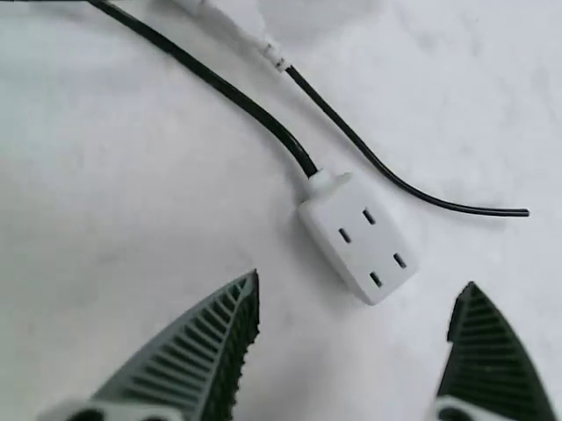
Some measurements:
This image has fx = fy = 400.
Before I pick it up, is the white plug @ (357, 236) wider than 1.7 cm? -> Yes
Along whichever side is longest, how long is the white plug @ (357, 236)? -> 5.9 cm or so.
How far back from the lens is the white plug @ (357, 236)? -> Around 16.3 cm.
